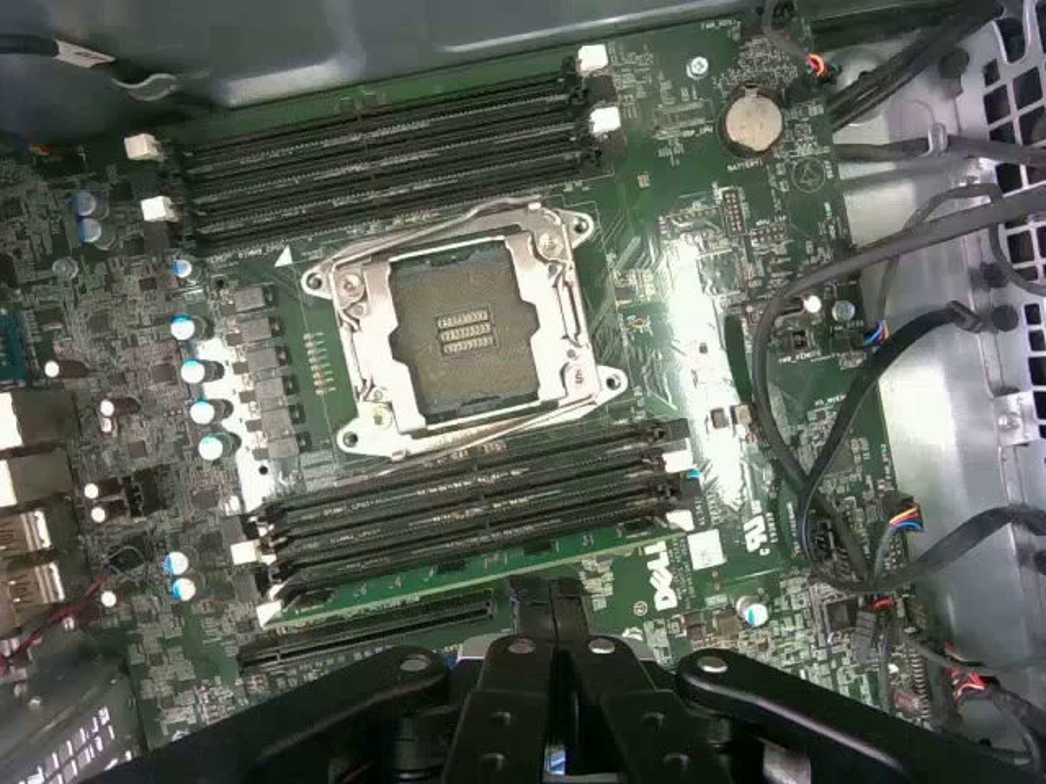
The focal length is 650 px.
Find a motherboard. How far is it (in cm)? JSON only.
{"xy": [383, 350], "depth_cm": 22.4}
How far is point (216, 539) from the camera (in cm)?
22.5
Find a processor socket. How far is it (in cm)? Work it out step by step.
Pixel: (460, 311)
Opposite edges: (346, 353), (580, 301)
Apparent span = sqrt((580 - 346)^2 + (353 - 301)^2) = 240 px
Real span ≈ 8.4 cm
Distance = focal length * real span / apparent span = 650 * 8.4 / 240 = 22.8 cm
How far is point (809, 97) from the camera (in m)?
0.224
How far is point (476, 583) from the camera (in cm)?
22.5
